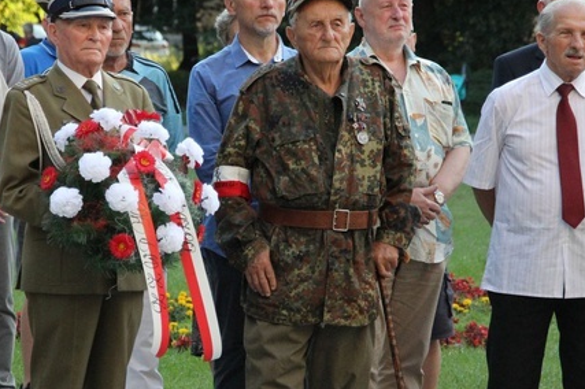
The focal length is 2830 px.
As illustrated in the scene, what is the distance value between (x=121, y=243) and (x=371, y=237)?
178cm

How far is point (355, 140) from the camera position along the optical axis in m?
12.7

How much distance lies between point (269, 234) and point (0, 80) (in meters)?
1.92

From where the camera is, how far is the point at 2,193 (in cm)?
1219

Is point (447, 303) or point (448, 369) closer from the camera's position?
point (447, 303)

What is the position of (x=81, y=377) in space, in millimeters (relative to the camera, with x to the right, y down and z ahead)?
(-923, 800, 12360)

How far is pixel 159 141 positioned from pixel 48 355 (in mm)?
1099

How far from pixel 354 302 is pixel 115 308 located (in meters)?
1.10

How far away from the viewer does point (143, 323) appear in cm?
1431

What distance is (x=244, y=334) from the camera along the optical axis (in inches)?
524

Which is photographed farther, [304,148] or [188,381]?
[188,381]

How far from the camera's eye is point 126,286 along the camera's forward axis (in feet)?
40.1

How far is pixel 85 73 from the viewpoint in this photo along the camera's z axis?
494 inches

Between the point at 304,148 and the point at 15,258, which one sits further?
the point at 15,258

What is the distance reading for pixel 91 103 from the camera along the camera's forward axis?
12.6 metres

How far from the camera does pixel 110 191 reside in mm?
11525

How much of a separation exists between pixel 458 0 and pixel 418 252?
60249 mm

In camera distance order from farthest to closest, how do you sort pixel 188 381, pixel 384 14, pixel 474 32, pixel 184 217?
pixel 474 32 → pixel 188 381 → pixel 384 14 → pixel 184 217

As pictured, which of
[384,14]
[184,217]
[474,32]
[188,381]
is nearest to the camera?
[184,217]

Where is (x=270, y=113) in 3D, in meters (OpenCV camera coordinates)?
(-0.10, -0.37, 12.82)

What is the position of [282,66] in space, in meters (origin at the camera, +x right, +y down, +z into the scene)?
(-0.04, -0.59, 12.96)

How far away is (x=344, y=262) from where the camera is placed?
42.0 ft

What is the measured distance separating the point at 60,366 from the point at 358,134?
1.71 meters
